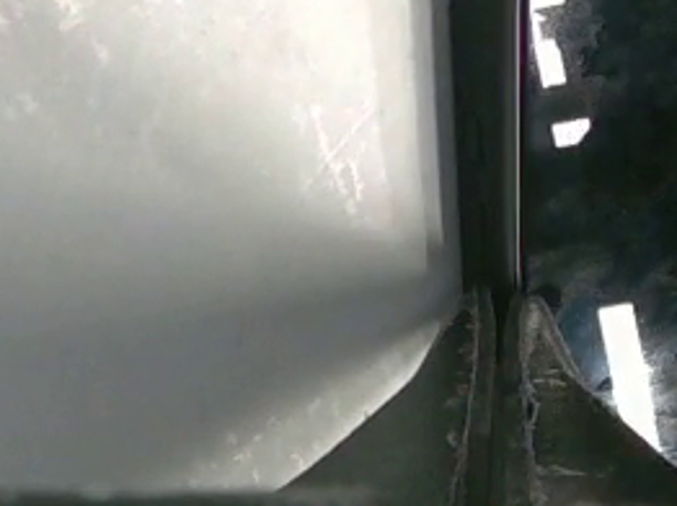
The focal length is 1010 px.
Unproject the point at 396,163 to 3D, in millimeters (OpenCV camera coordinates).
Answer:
(8, -12, 130)

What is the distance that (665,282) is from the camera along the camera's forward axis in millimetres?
155

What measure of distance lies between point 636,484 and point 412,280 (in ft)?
0.22

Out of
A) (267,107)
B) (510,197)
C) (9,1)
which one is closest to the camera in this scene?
(9,1)

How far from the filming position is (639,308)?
0.15 meters

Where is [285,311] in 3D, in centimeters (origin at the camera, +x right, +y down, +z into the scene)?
(-0.6, 0.7, 12.6)

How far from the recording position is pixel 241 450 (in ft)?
0.42

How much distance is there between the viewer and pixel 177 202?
0.11 m

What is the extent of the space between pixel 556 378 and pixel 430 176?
4.0 cm

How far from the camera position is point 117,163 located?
0.328 feet

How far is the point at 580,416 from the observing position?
0.309 feet

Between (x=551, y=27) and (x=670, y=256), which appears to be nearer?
(x=551, y=27)

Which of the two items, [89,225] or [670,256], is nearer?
[89,225]

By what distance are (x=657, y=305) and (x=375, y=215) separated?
0.178ft

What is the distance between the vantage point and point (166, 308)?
0.11 m

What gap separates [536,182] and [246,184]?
4.1 centimetres

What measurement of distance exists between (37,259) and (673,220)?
93 millimetres

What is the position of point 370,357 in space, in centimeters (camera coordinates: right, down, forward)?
(0.5, 1.4, 14.2)

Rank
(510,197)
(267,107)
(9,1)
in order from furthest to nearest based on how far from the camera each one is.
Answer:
(510,197) > (267,107) > (9,1)

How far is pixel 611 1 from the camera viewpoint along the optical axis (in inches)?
4.77

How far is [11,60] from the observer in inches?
3.49

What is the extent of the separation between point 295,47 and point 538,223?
0.147 ft

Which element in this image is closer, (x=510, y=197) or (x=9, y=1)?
(x=9, y=1)
